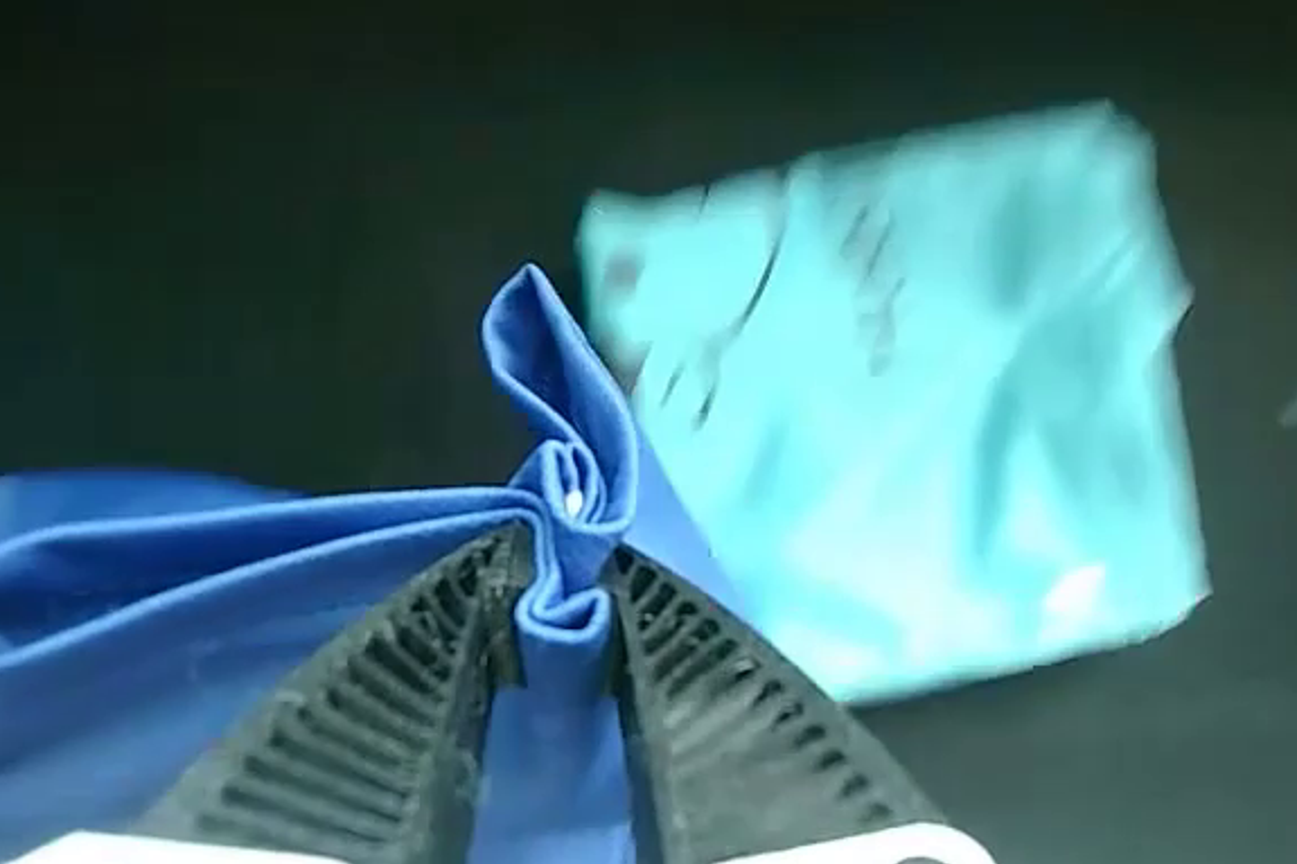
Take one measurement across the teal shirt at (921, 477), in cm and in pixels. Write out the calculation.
Physical size: about 17.2 cm
Edge pixels: (860, 146), (960, 682)
Apparent size = sqrt((960 - 860)^2 + (682 - 146)^2) = 545 px
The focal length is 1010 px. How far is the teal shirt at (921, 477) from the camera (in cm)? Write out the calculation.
Distance from the camera = focal length * physical size / apparent size = 1010 * 17.2 / 545 = 31.9 cm
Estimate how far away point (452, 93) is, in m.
0.327
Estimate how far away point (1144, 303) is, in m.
0.318
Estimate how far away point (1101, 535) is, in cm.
29.4
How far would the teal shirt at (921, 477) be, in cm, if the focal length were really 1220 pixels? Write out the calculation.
Distance from the camera = focal length * physical size / apparent size = 1220 * 17.2 / 545 = 38.5 cm
